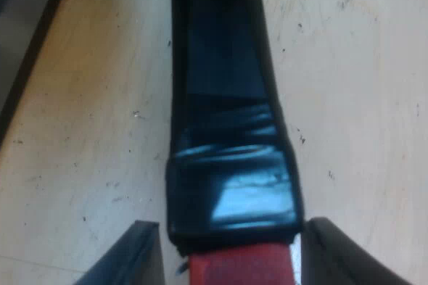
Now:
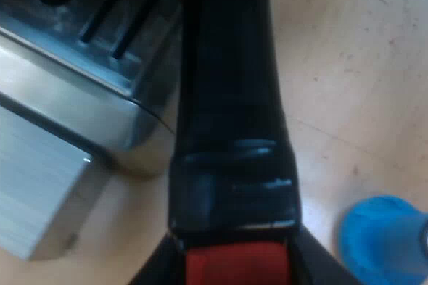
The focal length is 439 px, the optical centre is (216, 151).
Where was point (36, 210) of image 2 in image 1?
out of view
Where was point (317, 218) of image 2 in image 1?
out of view
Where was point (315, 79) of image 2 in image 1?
[81, 218]
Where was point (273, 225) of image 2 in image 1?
moved
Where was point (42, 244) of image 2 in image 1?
out of view
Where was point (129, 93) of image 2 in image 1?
out of view
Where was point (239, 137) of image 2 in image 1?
moved
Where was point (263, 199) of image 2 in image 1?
moved
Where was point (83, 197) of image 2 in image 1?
out of view
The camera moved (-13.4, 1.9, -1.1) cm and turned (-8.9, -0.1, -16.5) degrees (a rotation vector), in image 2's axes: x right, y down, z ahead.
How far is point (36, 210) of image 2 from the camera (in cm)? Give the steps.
In image 1: out of view, so can't triangulate
Depth: about 18.5 cm
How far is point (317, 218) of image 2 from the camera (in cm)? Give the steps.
In image 1: out of view, so can't triangulate
Depth: about 24.1 cm
